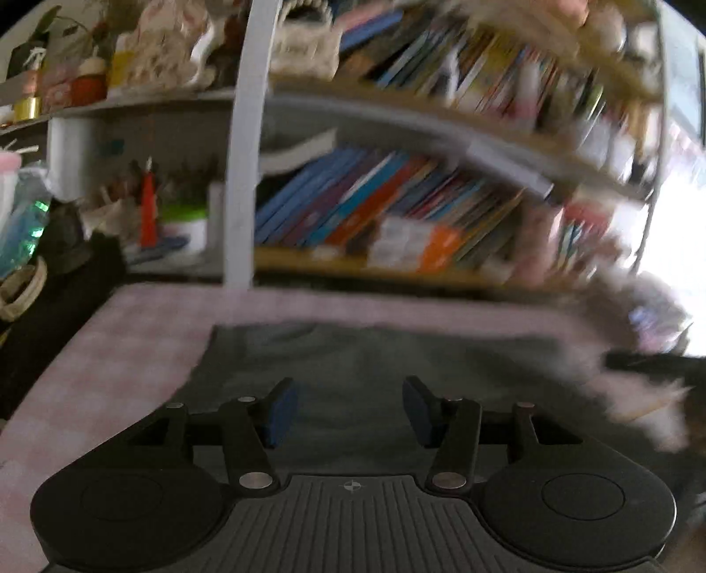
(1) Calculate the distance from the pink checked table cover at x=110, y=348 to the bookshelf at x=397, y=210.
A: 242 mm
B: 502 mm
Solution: B
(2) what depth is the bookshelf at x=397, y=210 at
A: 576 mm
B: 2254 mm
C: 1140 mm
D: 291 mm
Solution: A
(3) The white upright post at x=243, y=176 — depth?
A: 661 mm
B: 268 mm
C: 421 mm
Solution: C
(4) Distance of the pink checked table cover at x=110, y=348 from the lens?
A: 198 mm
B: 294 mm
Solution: B
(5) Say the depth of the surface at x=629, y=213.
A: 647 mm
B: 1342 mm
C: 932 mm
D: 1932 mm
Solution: A
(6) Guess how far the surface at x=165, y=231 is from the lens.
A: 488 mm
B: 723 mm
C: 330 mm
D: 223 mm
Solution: A
